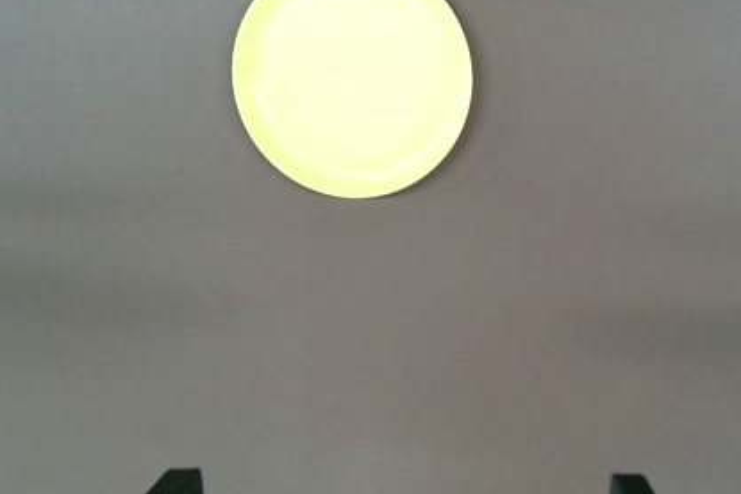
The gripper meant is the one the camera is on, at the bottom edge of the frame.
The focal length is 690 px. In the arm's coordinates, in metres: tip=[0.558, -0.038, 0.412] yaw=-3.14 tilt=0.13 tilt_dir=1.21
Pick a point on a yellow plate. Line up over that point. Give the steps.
Yellow plate: at (350, 49)
Spot straight below the gripper: (464, 194)
Gap right in the picture ~ -0.087 m
Gap up in the picture ~ 0.116 m
Picture right, in the arm's axes = (cos(yaw), sin(yaw)) = (cos(-3.14), sin(-3.14)) = (-1.000, -0.002)
Picture up, in the arm's axes = (-sin(yaw), cos(yaw)) = (0.002, -1.000)
Move = gap right * picture right + gap up * picture up = -0.087 * (-1.000, -0.002) + 0.116 * (0.002, -1.000) = (0.087, -0.116) m
Goal = tip + move = (0.558, -0.038) + (0.087, -0.116) = (0.645, -0.154) m
Length of the move = sqrt(0.087**2 + (-0.116)**2) = 0.145 m
Already lined up (within 0.02 m)? 0.145 >= 0.02, so no
